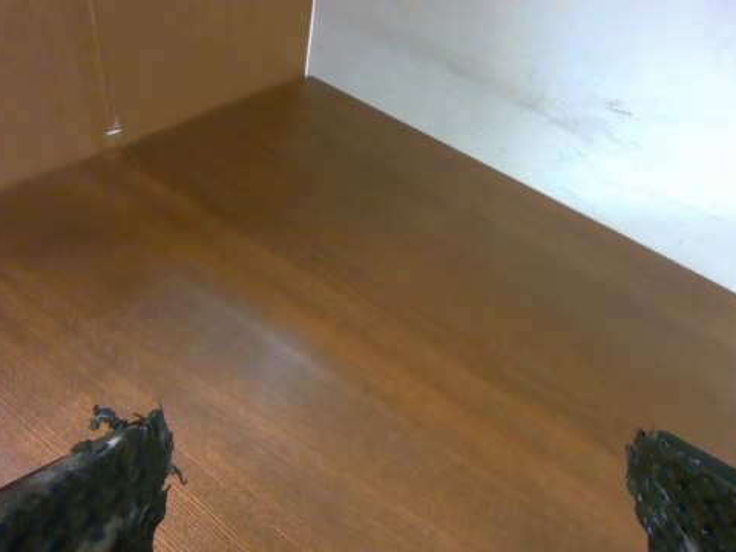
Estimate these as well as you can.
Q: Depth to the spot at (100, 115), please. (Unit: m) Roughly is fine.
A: 0.60m
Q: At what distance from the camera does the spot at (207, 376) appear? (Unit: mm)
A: 440mm
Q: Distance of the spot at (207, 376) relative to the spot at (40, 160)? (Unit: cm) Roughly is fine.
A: 33cm
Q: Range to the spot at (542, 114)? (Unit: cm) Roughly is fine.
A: 74cm
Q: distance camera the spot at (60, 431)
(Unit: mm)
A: 383mm
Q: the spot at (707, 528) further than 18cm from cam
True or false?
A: false
